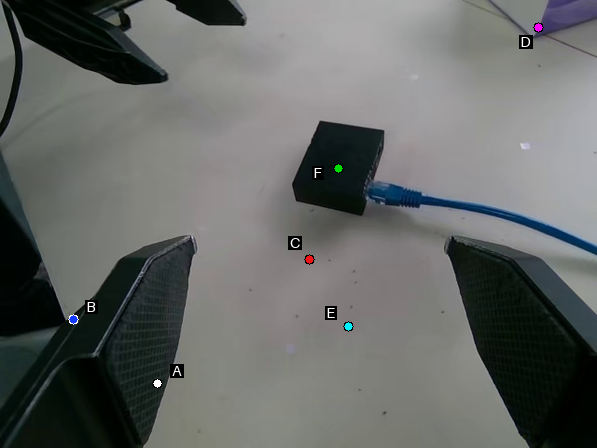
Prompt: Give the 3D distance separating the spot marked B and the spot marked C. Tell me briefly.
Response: I'd say 0.152 metres.

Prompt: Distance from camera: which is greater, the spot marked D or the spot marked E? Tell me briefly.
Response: The farther one is the spot marked D.

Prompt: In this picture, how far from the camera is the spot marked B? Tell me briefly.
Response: Depth: 0.063 metres.

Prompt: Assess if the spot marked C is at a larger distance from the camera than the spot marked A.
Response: Yes

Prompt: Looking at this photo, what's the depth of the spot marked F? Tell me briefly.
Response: Around 0.219 metres.

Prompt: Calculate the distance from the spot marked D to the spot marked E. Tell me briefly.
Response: Just about 0.267 metres.

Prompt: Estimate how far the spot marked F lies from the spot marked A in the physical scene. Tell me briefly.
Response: roughly 0.169 metres

